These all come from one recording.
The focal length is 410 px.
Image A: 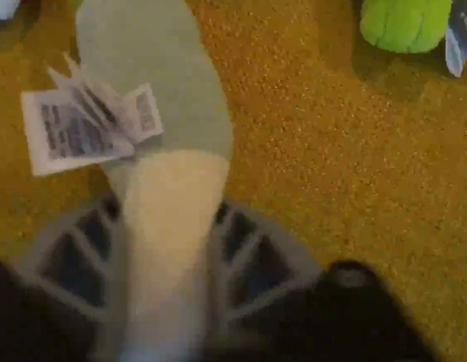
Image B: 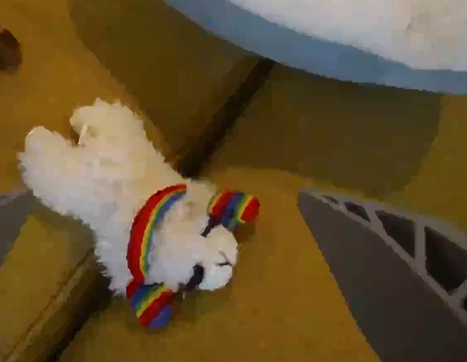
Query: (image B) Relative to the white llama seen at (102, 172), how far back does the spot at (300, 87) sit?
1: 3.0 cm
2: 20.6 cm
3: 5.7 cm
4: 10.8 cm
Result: 4
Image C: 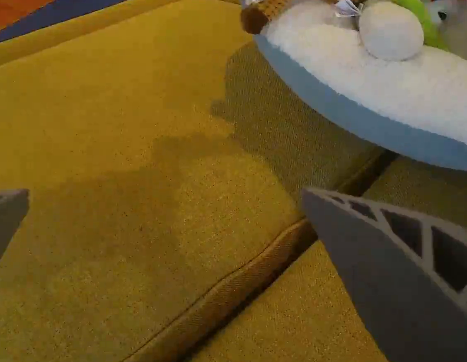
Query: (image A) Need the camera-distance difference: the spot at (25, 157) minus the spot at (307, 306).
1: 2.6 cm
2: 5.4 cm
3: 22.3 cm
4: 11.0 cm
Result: 2
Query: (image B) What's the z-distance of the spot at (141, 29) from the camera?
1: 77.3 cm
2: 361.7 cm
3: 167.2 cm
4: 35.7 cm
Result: 4
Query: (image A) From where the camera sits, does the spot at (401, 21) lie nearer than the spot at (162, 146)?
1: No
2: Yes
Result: 1
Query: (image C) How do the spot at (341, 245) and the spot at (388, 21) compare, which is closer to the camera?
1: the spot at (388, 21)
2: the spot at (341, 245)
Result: 2
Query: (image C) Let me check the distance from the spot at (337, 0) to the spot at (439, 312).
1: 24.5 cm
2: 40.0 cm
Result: 2
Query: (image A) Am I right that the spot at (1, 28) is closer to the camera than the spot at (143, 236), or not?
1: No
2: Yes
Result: 1
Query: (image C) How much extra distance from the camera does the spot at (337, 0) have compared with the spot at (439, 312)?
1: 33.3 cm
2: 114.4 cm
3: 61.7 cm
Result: 1
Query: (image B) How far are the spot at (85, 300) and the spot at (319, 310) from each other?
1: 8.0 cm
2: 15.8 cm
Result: 2
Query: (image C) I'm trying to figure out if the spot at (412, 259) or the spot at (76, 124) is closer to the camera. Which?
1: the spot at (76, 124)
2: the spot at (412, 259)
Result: 2
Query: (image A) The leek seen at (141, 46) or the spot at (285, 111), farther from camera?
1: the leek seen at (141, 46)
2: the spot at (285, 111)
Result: 2
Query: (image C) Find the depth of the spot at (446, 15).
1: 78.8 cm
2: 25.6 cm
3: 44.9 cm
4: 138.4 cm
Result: 3
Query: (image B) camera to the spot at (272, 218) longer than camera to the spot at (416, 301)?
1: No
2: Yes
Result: 2
